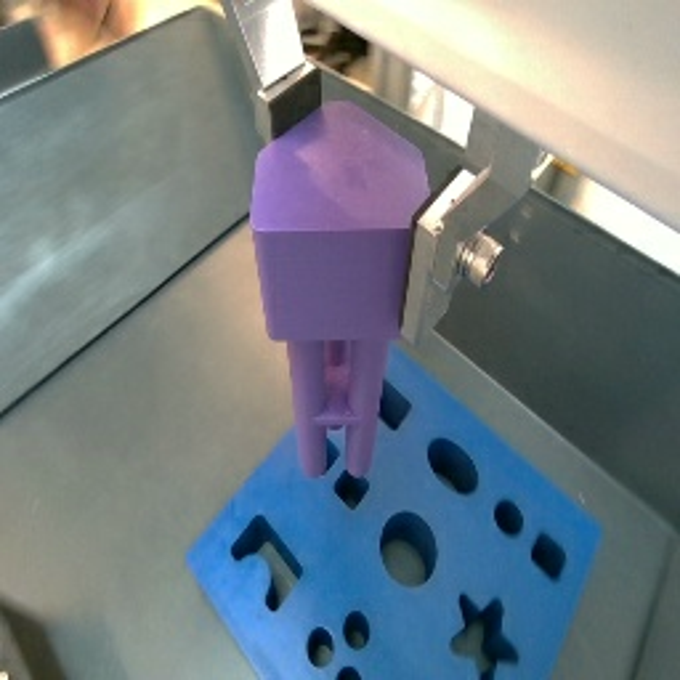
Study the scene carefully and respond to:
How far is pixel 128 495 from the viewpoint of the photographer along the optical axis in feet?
1.26

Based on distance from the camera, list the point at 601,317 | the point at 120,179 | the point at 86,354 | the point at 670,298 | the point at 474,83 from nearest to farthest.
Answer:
the point at 474,83 < the point at 670,298 < the point at 601,317 < the point at 86,354 < the point at 120,179

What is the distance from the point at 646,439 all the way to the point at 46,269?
2.070 feet

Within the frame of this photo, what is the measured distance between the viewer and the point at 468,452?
34.9 centimetres

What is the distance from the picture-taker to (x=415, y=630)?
0.28m

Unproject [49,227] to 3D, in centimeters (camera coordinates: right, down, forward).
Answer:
(-33.6, -10.0, 48.7)

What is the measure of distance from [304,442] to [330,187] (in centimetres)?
10.7

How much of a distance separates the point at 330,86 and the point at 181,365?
28.4cm

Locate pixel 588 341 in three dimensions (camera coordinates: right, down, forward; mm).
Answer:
(228, 1, 367)

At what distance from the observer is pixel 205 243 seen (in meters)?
0.54

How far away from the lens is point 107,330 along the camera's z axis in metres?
0.47

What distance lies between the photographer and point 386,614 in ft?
0.95

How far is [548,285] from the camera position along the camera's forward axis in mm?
375

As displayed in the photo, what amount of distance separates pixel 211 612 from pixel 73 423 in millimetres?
212

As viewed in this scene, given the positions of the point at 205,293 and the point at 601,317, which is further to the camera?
the point at 205,293

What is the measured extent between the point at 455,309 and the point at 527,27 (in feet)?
1.30

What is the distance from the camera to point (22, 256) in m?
0.47

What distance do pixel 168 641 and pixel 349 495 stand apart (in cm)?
17.0

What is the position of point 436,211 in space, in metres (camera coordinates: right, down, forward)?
(0.026, -0.024, 0.105)

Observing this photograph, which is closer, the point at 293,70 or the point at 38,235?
the point at 293,70

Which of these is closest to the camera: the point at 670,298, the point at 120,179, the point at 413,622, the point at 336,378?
the point at 336,378

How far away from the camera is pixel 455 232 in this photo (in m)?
0.10
